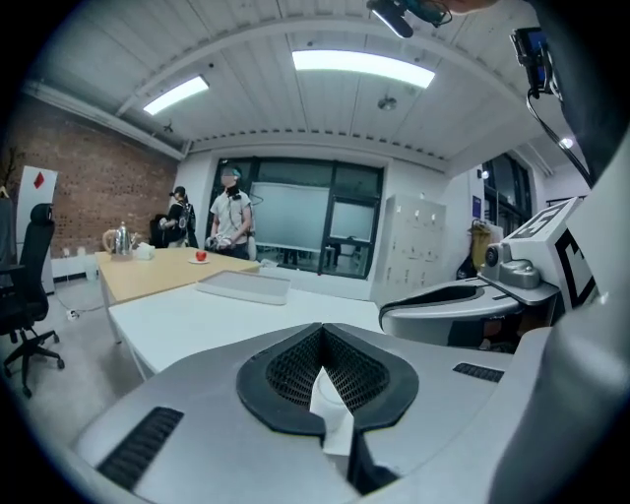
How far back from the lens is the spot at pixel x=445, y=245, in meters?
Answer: Roughly 2.31 meters.
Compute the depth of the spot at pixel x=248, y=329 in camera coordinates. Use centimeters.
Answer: Roughly 35 centimeters.
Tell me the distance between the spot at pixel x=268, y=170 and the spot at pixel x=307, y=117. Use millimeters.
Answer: It's about 1352 millimeters.
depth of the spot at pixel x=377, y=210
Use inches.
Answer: Close to 103 inches.
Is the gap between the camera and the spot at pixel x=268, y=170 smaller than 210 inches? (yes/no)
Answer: yes
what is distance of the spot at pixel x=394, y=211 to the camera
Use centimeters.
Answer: Depth: 192 centimeters.
